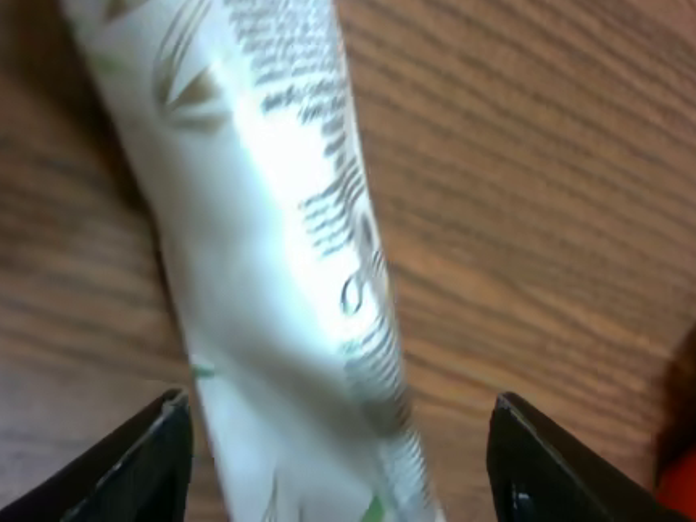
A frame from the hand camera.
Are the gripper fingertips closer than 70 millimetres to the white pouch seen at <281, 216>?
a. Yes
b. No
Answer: a.
